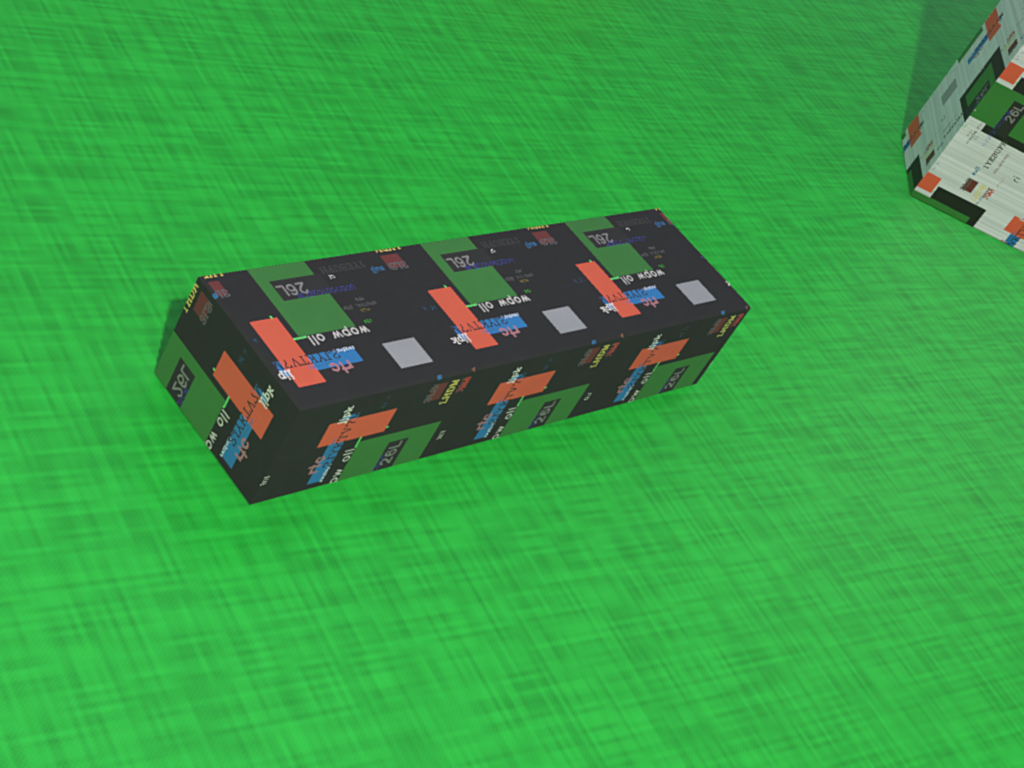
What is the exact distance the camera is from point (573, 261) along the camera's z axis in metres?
0.53

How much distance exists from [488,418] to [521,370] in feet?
0.06

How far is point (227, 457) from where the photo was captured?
0.45 meters

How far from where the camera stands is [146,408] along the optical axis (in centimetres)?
45.8

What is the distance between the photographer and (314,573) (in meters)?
0.44

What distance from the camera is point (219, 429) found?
1.483 ft

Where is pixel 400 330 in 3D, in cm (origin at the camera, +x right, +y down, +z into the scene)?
(-3.0, -1.4, 46.9)

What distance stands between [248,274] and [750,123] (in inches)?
13.76

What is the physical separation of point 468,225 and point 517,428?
0.329ft

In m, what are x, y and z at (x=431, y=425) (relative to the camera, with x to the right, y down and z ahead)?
(-0.022, 0.011, 0.480)

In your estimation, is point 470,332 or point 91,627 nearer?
point 91,627

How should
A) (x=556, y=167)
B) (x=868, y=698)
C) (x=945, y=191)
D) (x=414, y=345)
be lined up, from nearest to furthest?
(x=414, y=345) < (x=868, y=698) < (x=556, y=167) < (x=945, y=191)

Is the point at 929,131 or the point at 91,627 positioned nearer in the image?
the point at 91,627

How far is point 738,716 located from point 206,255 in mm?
203

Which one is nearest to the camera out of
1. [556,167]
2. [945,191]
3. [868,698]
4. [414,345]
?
[414,345]

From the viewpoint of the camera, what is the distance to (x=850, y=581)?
54.4 cm

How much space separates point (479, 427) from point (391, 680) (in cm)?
9.6

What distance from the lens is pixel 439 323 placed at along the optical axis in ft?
1.57

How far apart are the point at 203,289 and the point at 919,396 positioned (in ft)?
1.00

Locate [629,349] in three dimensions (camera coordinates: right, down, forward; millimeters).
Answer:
(35, -10, 527)

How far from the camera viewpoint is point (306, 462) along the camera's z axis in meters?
0.45

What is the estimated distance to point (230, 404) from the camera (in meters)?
0.45
